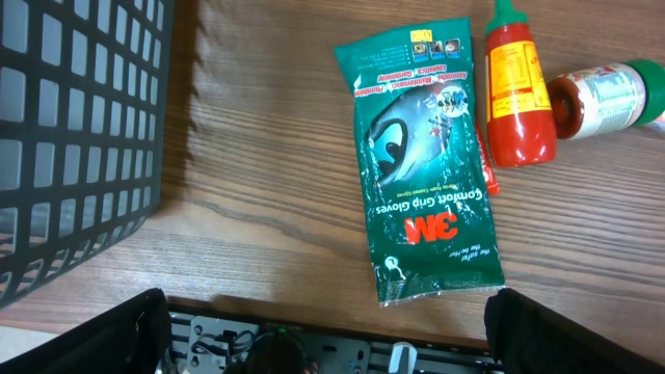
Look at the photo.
Query: Suppose the packet at (407, 67) is to be moved into the bottle at (521, 119)'s column of the photo. Is the needed shift toward the left? Return JSON.
Result: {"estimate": "no"}
Query: If a zoomed-in crop is centered on the packet at (407, 67) and I want it on the bottle at (521, 119) instead, which way do I slide the crop, right or left? Return JSON.
Result: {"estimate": "right"}
